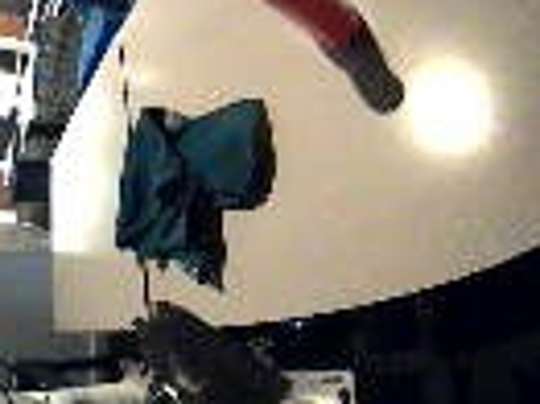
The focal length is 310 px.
Query: Work out how far the teal cloth at 191,179 is from the camera's viewpoint. Measure in centimeters.
Result: 43.7 cm
Query: Of the two, the spot at pixel 270,63 and the spot at pixel 368,30, which is closest to the camera?
Result: the spot at pixel 368,30
Query: Depth to the spot at pixel 138,14, please. Measure in centimeters.
Result: 71.8 cm
Query: Hey, which is nearer the camera, the spot at pixel 208,171 or the spot at pixel 331,138?
Result: the spot at pixel 331,138
